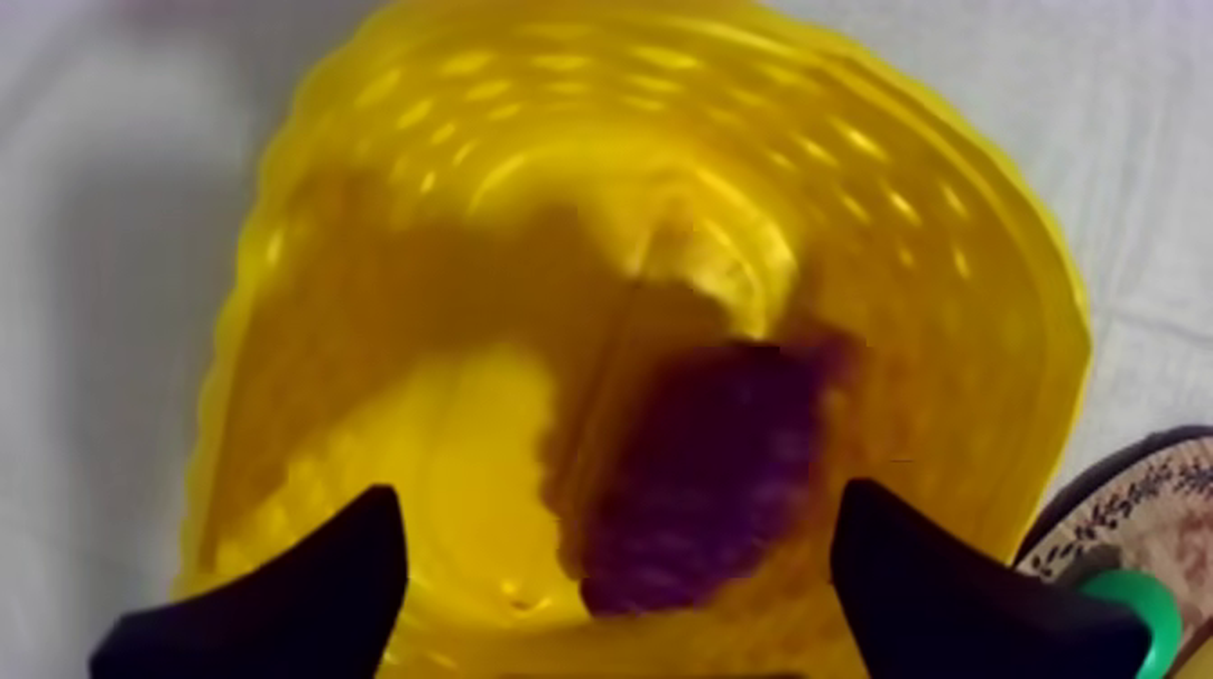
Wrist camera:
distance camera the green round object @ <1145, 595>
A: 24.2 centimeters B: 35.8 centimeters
A

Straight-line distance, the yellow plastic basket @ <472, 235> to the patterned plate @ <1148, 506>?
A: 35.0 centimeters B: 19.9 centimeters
A

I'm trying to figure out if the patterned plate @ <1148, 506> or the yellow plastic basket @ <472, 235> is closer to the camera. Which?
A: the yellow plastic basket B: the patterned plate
A

